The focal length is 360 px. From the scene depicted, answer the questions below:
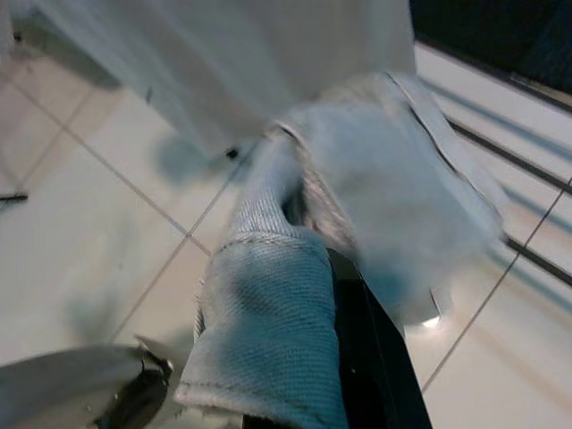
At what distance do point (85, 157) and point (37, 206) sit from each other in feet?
0.569

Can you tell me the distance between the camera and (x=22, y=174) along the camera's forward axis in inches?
37.31

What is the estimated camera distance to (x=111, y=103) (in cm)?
93.8

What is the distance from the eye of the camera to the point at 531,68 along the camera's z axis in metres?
0.612

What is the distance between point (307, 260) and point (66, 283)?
3.151ft

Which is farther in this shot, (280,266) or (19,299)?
(19,299)

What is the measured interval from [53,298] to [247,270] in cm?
97.9

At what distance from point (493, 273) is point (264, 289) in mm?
629

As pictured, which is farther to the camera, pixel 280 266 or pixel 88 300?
pixel 88 300

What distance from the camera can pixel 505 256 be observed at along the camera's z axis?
587 mm

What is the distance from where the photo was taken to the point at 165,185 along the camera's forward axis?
2.782 feet

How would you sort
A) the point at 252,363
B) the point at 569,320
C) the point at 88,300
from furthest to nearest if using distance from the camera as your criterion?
the point at 88,300
the point at 569,320
the point at 252,363

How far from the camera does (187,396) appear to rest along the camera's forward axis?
0.216 feet

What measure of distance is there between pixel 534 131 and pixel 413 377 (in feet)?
2.230

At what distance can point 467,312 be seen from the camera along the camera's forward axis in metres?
0.590

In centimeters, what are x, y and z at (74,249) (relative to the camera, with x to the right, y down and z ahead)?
(-51.6, 9.7, 87.3)

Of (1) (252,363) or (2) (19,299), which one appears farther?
(2) (19,299)

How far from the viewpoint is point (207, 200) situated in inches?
31.89

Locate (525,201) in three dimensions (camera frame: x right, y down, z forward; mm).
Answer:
(393, -14, 586)

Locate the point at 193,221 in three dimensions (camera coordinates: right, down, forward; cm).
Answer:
(-20.8, 2.5, 80.7)

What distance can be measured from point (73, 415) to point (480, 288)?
58.8 centimetres

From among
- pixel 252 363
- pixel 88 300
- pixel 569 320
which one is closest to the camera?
pixel 252 363

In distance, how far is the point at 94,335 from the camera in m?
0.819
